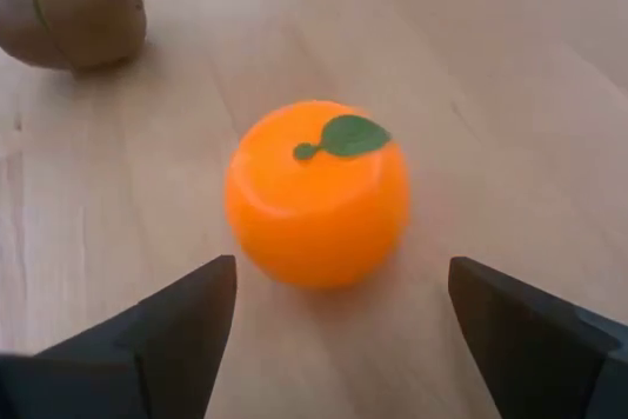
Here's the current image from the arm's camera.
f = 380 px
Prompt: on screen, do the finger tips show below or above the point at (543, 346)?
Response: above

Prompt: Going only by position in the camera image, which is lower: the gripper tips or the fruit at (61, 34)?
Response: the gripper tips

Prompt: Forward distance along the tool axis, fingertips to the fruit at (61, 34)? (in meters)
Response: 0.086

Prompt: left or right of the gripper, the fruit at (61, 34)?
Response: left

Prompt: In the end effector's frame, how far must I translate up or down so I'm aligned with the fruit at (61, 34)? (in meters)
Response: up: 0.068

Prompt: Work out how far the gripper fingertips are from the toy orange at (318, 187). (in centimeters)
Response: 3.1

